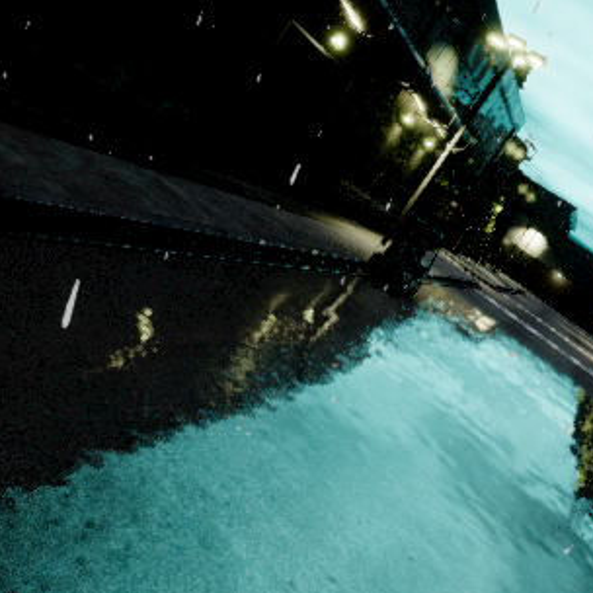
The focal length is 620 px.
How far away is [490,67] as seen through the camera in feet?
95.4

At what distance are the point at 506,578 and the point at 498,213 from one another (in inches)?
2894

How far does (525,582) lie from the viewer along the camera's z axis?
746cm

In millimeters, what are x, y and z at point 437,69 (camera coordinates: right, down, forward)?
(5891, -9432, 24493)

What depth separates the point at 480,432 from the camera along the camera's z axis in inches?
455

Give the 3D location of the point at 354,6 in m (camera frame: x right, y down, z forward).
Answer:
(1.41, -7.09, 14.21)

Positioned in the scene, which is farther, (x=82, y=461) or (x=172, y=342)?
(x=172, y=342)

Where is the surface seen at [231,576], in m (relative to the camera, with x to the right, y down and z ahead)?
(-0.43, 1.79, 4.62)

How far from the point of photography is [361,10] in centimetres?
1442

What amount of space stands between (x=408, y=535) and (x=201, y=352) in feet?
9.16

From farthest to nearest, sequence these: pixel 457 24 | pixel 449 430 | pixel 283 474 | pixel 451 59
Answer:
pixel 451 59 > pixel 457 24 > pixel 449 430 > pixel 283 474

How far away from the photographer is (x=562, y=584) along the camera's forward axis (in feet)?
26.4

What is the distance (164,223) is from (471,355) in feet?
35.9

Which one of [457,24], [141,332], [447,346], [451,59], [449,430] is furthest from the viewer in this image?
[451,59]

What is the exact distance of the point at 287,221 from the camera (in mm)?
16701

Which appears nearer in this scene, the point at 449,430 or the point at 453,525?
the point at 453,525

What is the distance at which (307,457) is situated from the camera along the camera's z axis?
6712 mm

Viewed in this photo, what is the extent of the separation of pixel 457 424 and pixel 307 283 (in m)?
4.01

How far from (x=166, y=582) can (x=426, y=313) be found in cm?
1594

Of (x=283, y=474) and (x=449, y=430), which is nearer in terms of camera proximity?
(x=283, y=474)

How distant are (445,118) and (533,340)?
14.4 m

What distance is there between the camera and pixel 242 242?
38.5ft

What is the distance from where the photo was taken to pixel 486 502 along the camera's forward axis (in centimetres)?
879
